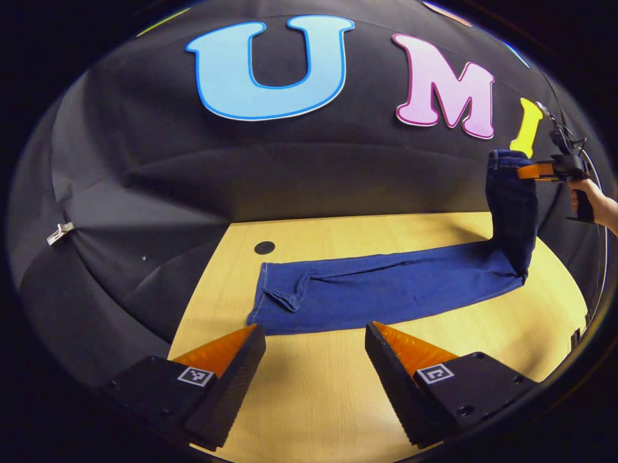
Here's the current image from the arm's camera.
How far does the spot at column 452, row 107 lie from the point of view of this shot?
Answer: Approximately 29.9 cm.
How far off is the spot at column 185, row 103 from whoever took this picture?
Answer: About 28.6 cm.
What depth does the camera see the spot at column 411, row 225 at?
Answer: Depth: 54.6 cm.
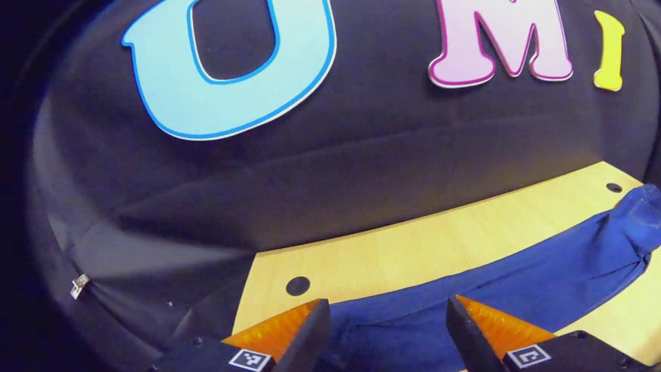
How far does the spot at column 382, row 136 lie from the point of view of this shot?
Answer: Approximately 33.4 cm.
How far off is the spot at column 535, row 189 from whoever took this picture?
Answer: About 43.4 cm.
What depth does the camera see the spot at column 414, row 84 at?
Answer: Depth: 28.0 cm.
